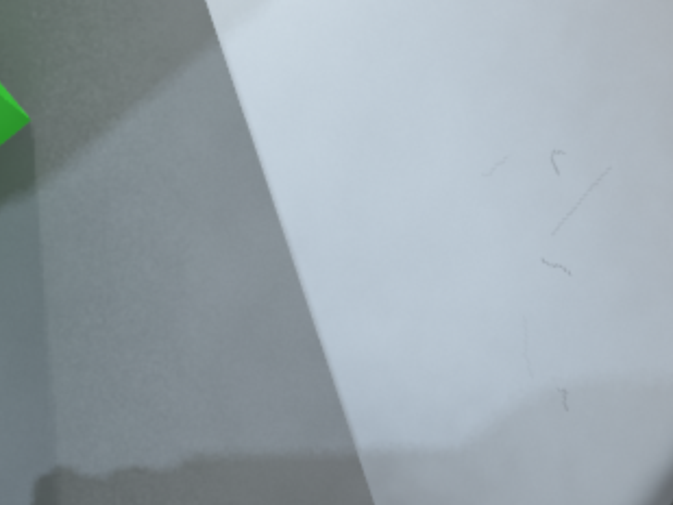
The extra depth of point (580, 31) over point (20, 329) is 1.2 inches.
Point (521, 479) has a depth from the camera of 7.8 inches.
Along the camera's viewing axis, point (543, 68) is 7.7 inches out.
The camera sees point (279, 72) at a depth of 7.1 inches.
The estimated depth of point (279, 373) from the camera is 7.1 inches.
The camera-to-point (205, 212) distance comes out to 6.9 inches.
